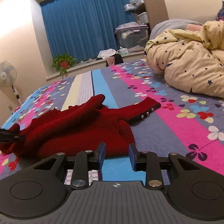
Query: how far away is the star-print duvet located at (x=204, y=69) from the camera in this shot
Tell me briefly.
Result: Its depth is about 44.7 cm.
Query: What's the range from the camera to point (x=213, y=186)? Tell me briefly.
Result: It's 4.2 cm away.
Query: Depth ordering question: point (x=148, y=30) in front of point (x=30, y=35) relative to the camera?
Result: No.
